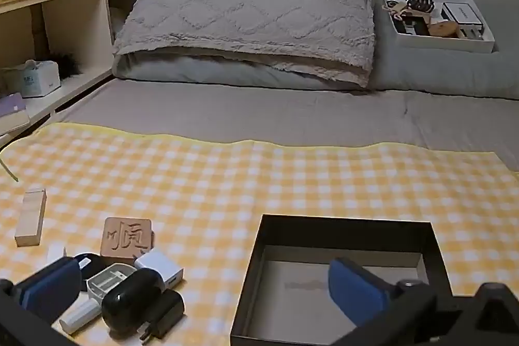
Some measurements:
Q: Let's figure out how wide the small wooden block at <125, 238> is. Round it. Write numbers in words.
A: seven centimetres
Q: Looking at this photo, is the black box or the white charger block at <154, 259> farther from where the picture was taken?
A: the white charger block
